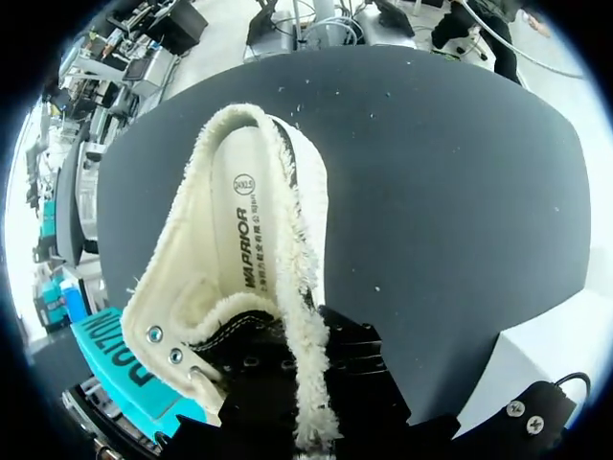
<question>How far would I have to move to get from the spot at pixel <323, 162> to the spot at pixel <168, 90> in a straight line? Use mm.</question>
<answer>318</answer>
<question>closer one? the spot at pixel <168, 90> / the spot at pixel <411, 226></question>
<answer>spot at pixel <411, 226></answer>
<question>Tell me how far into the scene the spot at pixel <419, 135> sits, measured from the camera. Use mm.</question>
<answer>162</answer>
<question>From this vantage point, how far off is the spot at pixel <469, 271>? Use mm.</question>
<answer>165</answer>
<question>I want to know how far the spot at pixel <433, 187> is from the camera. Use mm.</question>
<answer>166</answer>
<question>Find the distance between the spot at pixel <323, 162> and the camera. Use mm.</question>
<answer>182</answer>
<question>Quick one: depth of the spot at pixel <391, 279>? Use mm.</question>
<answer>182</answer>
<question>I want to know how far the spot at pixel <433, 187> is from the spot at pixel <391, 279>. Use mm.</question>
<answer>98</answer>
